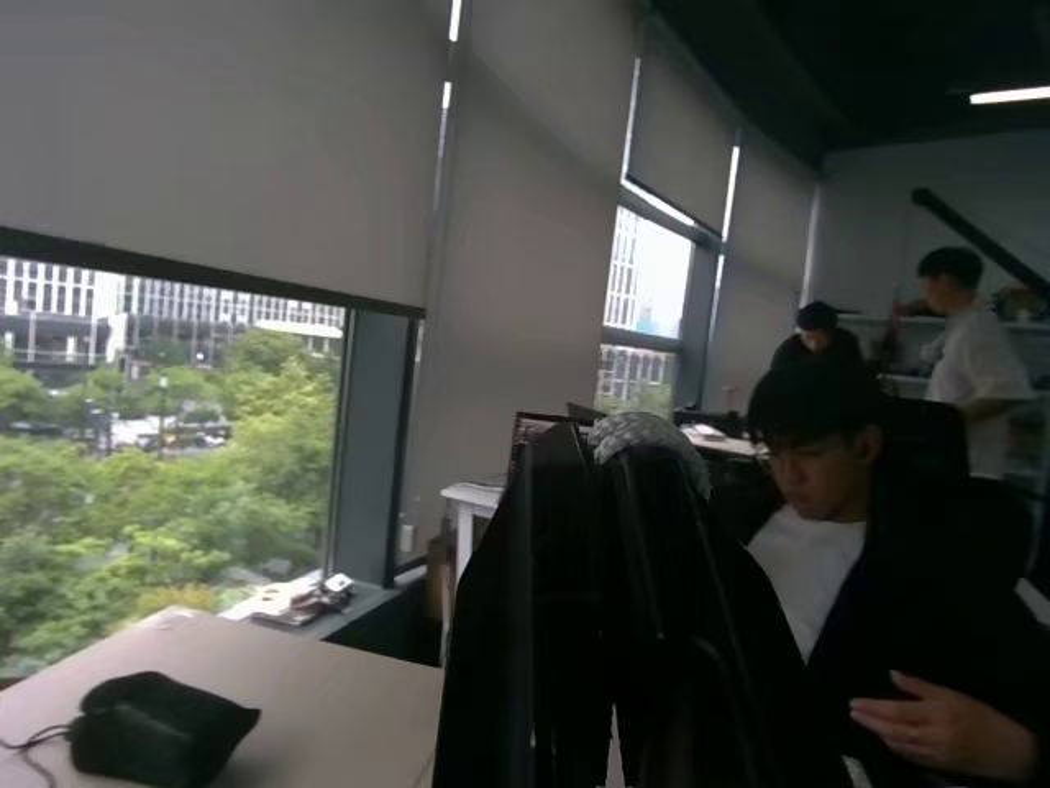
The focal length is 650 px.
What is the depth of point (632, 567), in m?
0.07
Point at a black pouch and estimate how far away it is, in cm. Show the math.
Pixel: (158, 731)
Edge pixels: (83, 715), (237, 746)
Apparent size = √((237 − 83)² + (746 − 715)²) = 157 px
Actual size ≈ 13.1 cm
Distance = focal length × actual size ÷ apparent size = 650 × 13.1 ÷ 157 = 54.2 cm
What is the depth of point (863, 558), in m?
0.82
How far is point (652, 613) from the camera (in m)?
0.06
